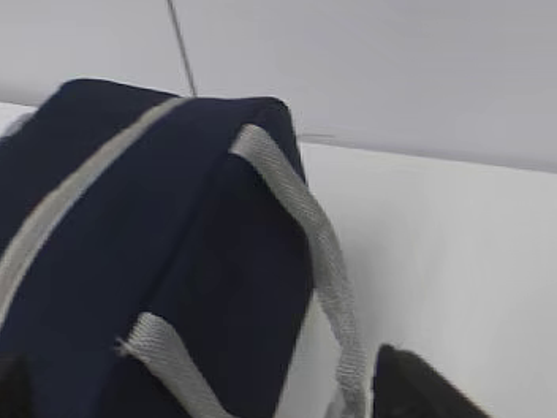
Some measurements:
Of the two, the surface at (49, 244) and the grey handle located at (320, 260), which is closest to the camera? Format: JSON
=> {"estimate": "surface at (49, 244)"}
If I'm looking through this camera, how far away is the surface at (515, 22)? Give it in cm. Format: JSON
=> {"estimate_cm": 52.1}
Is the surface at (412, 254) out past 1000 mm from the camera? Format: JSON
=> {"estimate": false}
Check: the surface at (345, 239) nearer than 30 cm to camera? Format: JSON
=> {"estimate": false}
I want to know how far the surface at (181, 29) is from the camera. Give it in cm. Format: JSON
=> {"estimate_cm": 66.5}
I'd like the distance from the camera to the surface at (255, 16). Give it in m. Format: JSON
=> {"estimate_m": 0.616}
